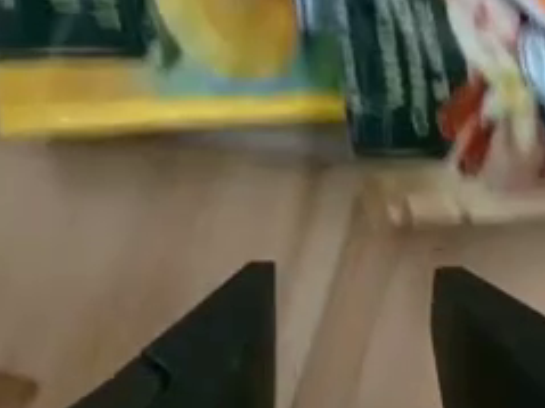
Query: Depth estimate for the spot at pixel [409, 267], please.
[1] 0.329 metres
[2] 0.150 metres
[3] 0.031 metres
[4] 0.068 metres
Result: 2
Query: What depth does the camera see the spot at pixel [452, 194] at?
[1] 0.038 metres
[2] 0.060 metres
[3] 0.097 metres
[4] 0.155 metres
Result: 4
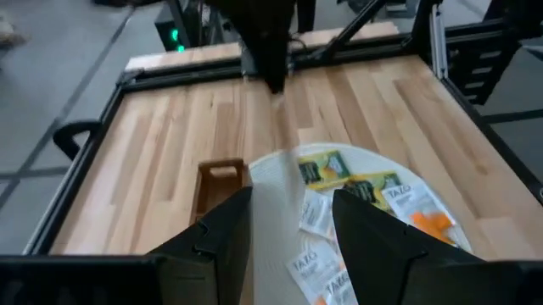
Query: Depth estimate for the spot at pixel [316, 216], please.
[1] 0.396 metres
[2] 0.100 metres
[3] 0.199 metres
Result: 1
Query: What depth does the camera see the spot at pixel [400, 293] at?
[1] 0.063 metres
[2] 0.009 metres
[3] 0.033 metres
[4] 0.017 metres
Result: 1
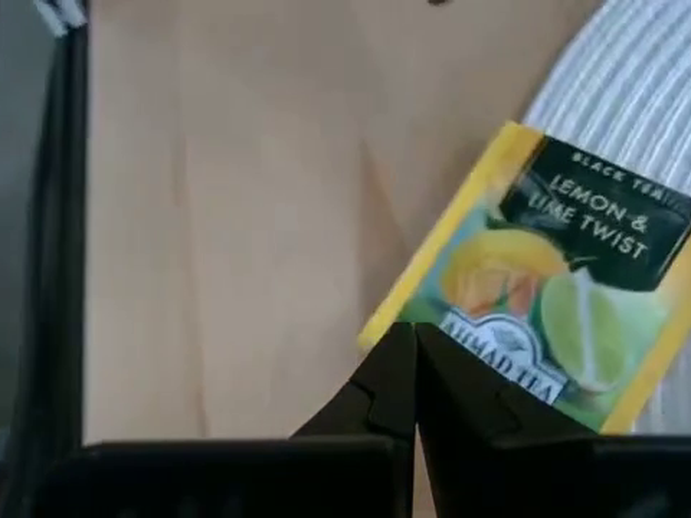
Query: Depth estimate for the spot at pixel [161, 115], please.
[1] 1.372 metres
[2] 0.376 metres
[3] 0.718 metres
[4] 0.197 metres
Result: 4
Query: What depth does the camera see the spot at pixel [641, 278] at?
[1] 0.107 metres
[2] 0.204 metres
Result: 1
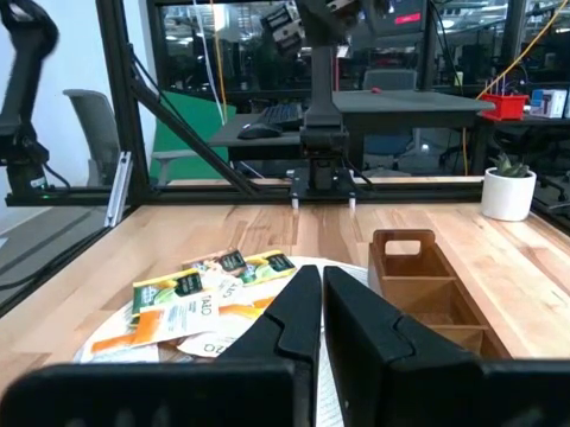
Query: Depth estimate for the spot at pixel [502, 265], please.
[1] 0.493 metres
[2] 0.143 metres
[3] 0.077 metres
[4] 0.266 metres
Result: 1
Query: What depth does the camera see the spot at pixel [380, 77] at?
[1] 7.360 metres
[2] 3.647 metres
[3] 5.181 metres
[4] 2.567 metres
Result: 4
